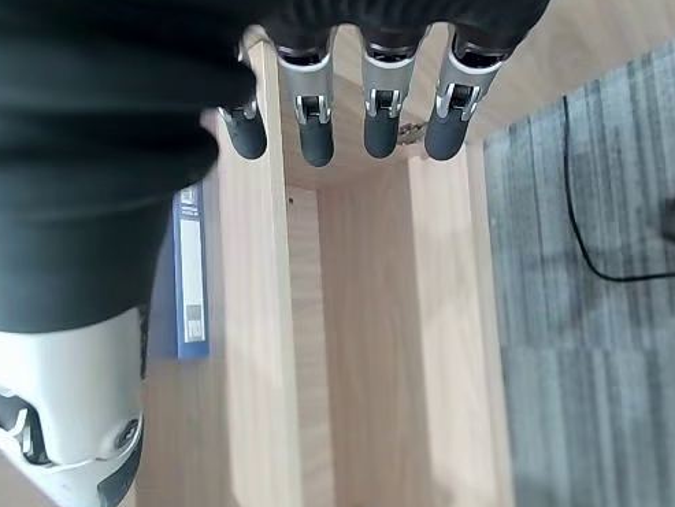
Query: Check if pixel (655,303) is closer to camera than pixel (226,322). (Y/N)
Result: N
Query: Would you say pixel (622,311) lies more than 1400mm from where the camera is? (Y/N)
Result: N
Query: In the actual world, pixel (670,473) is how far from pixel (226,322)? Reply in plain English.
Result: distance from pixel (670,473) to pixel (226,322) is roughly 600mm
